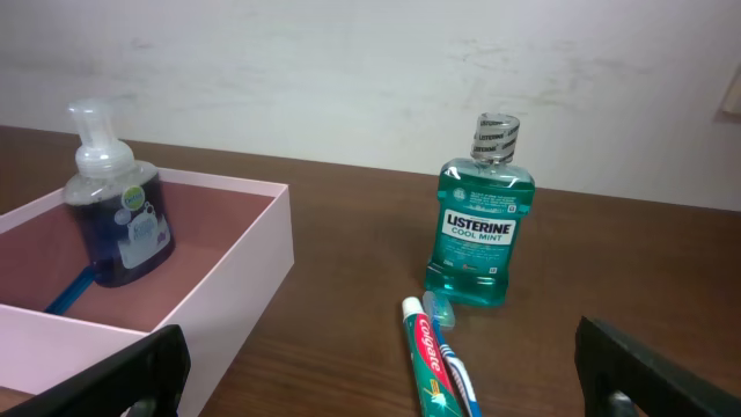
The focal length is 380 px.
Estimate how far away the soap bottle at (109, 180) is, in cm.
34.1
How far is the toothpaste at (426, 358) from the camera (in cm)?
29.1
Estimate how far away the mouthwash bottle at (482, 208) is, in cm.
30.6
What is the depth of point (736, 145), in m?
0.515
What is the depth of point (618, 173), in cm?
56.5
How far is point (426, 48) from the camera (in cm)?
53.9
